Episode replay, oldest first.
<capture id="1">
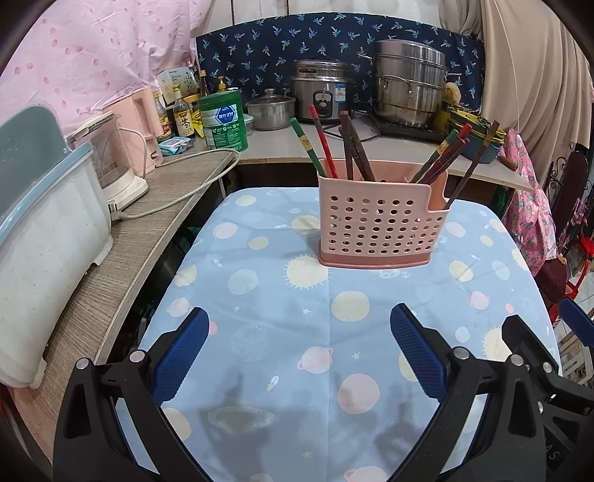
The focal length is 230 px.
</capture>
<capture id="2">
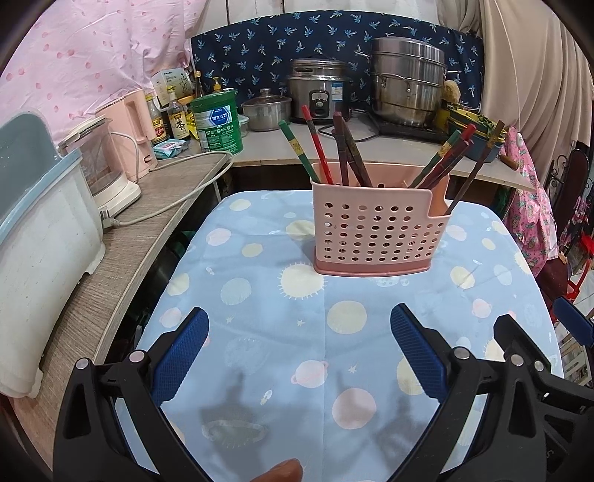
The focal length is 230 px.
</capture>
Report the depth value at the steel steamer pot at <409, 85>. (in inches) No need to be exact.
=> 21 inches
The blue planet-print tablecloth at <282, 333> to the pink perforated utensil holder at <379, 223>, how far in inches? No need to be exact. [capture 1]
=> 7 inches
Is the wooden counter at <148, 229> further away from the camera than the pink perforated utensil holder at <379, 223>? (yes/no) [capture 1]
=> yes
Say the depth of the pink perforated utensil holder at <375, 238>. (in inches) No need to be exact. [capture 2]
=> 11 inches
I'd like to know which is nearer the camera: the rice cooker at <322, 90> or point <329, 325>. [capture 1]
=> point <329, 325>
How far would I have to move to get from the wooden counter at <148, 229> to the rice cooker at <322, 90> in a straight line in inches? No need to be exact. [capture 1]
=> 28 inches
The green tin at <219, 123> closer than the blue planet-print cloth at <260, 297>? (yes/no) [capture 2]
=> no
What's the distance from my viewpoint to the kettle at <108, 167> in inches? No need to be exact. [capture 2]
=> 17 inches
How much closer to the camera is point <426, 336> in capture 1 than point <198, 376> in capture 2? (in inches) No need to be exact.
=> 6 inches
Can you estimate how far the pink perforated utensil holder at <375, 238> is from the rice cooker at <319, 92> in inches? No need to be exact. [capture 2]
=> 26 inches
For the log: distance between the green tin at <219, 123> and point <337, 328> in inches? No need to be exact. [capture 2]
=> 22 inches
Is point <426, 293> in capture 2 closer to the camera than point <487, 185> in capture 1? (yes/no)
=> yes
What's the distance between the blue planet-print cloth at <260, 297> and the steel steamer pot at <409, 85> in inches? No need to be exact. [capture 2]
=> 29 inches
